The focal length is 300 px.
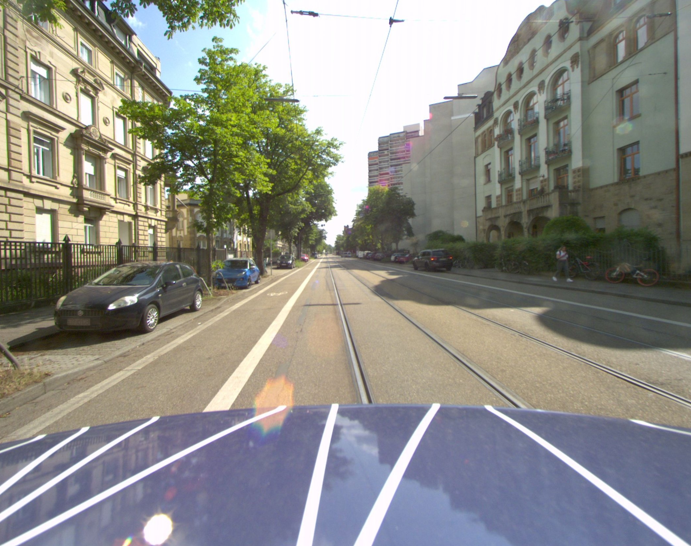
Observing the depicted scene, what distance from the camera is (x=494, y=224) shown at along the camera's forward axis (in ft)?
91.6

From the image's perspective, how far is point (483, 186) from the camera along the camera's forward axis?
3316 centimetres

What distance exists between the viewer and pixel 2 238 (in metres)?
12.7

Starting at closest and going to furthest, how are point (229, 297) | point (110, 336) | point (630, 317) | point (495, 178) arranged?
1. point (110, 336)
2. point (630, 317)
3. point (229, 297)
4. point (495, 178)

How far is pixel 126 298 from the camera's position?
236 inches

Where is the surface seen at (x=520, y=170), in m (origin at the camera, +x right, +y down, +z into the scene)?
(15.17, -8.91, 25.90)

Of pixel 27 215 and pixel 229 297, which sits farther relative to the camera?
pixel 27 215

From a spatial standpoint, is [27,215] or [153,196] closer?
[27,215]

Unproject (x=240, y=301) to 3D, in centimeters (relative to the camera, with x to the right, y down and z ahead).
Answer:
(-405, 105, 1144)

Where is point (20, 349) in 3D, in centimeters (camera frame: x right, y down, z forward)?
(-600, 140, 543)

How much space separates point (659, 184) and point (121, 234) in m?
33.7

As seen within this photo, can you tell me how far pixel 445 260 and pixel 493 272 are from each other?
326 centimetres

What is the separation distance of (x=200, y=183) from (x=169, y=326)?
7.24m

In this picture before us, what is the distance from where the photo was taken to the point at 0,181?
41.3 feet

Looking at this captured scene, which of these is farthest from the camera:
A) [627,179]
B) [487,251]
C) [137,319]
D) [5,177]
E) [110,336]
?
[487,251]

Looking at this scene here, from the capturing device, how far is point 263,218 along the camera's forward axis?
1950 centimetres

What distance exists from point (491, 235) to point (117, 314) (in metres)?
33.8

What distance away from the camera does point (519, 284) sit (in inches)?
553

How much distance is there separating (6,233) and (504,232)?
32017 millimetres

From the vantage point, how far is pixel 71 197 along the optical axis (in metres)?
16.3

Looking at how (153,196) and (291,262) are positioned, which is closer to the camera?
(153,196)

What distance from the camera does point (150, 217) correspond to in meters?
23.5

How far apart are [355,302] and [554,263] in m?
9.63
